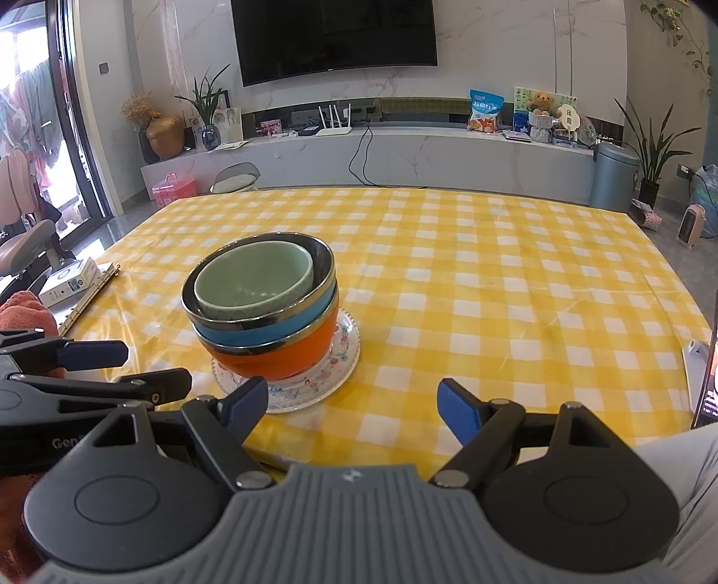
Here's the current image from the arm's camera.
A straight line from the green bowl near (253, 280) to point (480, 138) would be 66.4 in long.
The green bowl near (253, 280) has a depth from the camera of 9.5 in.
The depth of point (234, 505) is 1.8 in.
